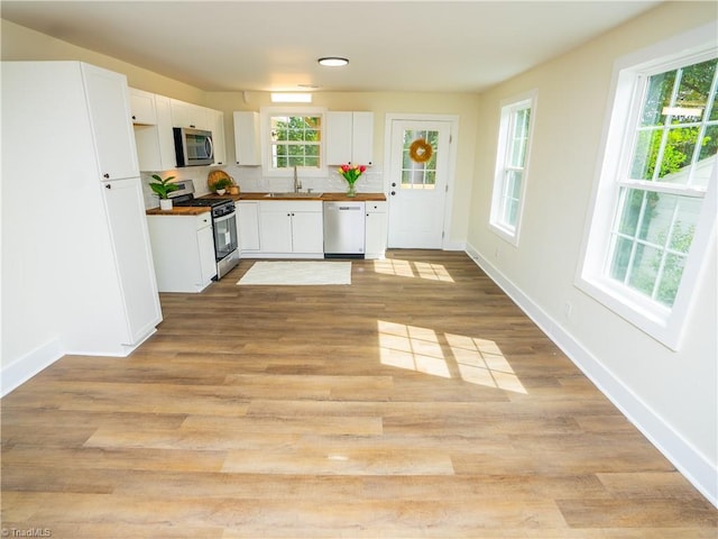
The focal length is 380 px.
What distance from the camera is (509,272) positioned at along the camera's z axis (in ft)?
14.3

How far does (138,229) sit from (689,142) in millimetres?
3743

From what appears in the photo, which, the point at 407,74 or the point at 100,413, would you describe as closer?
the point at 100,413

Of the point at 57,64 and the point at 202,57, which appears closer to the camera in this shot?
the point at 57,64

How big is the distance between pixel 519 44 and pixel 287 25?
179 cm

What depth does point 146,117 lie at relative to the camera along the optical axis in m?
3.64

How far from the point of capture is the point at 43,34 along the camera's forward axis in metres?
2.76

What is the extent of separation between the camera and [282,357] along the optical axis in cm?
295

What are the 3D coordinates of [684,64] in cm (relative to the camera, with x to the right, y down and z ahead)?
(184, -115, 214)

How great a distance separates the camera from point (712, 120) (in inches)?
77.5

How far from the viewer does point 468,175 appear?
597 cm

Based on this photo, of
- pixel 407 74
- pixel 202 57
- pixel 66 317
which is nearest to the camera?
pixel 66 317

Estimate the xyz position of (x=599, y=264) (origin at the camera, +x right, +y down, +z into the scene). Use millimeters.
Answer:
(1792, -38, 2824)

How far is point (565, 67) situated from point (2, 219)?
4.36m

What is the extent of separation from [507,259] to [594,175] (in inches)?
70.6

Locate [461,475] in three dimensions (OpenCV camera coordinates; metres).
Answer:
(0.51, 1.02, 1.88)

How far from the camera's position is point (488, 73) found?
4.12 metres

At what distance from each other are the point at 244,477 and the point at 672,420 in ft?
7.35

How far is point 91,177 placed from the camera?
2562 mm

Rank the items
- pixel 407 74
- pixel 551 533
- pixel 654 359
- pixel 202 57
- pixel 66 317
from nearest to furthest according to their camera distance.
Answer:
pixel 551 533 < pixel 654 359 < pixel 66 317 < pixel 202 57 < pixel 407 74

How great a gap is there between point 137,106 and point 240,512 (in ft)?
11.5

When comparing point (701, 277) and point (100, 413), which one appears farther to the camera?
point (100, 413)

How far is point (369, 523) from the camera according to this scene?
1.63 meters
